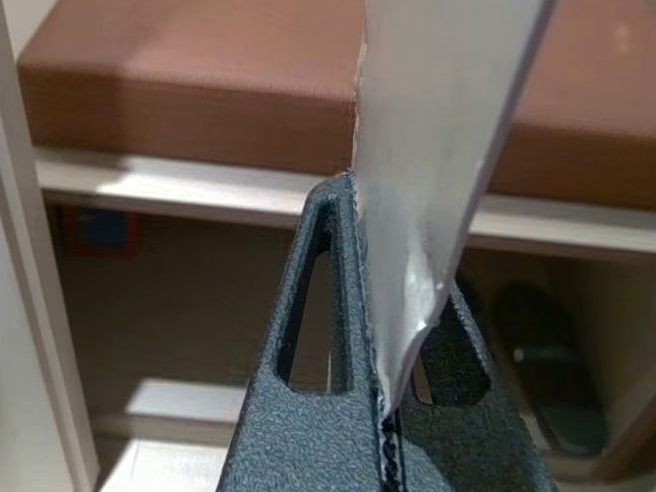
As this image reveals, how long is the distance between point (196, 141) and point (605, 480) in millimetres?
704

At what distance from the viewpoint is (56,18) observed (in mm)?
599

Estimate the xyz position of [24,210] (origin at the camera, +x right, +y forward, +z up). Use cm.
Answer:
(-23.0, 48.4, 2.6)

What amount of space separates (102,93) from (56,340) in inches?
8.90

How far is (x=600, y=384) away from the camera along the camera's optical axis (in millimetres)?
881

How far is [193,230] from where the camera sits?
1025mm

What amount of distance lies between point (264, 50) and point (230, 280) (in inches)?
17.57

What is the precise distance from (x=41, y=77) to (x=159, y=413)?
1.451 feet

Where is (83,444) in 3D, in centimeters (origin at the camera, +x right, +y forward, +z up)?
(-27.1, 71.3, -22.0)

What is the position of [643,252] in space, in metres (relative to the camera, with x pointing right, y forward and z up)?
(0.290, 0.618, -0.006)

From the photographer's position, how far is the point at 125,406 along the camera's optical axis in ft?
2.664

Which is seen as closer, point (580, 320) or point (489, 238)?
point (489, 238)

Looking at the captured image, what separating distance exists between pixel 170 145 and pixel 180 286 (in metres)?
0.388

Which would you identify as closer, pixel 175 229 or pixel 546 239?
pixel 546 239

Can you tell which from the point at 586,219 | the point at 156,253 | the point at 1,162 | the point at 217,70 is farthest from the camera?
the point at 156,253

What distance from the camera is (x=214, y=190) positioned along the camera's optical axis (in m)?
0.591

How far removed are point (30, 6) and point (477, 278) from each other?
731mm

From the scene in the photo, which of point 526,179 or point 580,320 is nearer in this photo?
point 526,179

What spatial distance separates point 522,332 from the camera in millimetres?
934

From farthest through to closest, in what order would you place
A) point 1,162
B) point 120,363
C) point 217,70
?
point 120,363, point 217,70, point 1,162

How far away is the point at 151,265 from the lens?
967 mm

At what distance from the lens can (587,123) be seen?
1.944 feet

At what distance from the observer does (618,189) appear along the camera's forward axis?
0.633 metres
